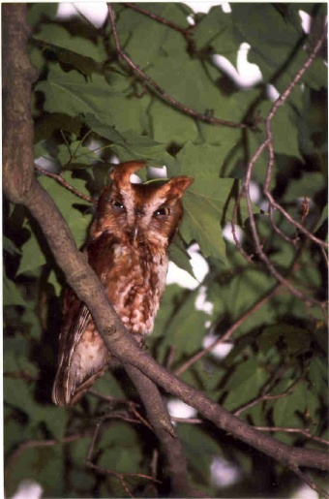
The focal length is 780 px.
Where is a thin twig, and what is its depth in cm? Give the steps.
Pixel: (160, 88)
Opposite edges: (107, 8), (240, 128)
Size in pixels = sqrt((240 - 107)^2 + (128 - 8)^2) = 179 px
Actual size: about 15.0 cm
Distance from the camera = focal length * actual size / size in pixels = 780 * 15.0 / 179 = 65.4 cm
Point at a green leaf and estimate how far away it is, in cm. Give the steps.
Pixel: (205, 198)
Opposite edges: (201, 144), (209, 256)
Size in pixels = sqrt((209 - 201)^2 + (256 - 144)^2) = 112 px
Actual size: about 9.3 cm
Distance from the camera = focal length * actual size / size in pixels = 780 * 9.3 / 112 = 64.8 cm
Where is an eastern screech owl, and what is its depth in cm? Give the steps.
Pixel: (120, 271)
Opposite edges: (68, 403), (153, 184)
Size in pixels = sqrt((153 - 68)^2 + (403 - 184)^2) = 235 px
Actual size: about 20.0 cm
Distance from the camera = focal length * actual size / size in pixels = 780 * 20.0 / 235 = 66.4 cm
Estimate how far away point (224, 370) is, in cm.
67.6
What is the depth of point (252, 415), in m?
0.672
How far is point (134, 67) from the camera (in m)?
0.648
